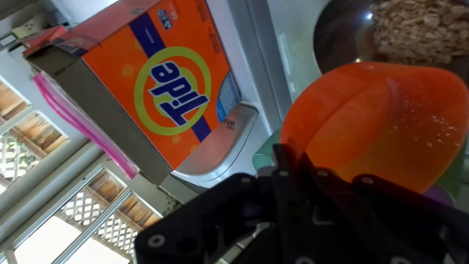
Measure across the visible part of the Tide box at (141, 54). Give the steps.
Physical size ≈ 24.6 cm
Edge pixels: (98, 13), (216, 126)
Size in pixels = √((216 - 98)² + (126 - 13)²) = 163 px
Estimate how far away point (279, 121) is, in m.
0.54
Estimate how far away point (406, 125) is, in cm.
19.2
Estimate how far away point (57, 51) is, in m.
0.32
